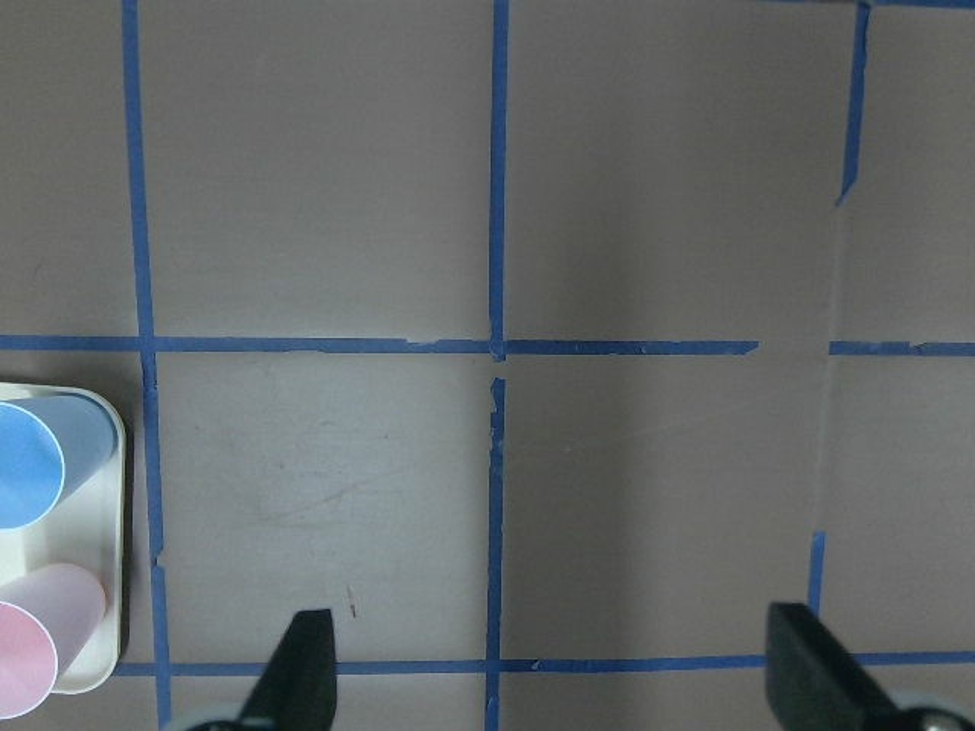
the cup at (x=52, y=608) lateral offset	left: 28.7 centimetres
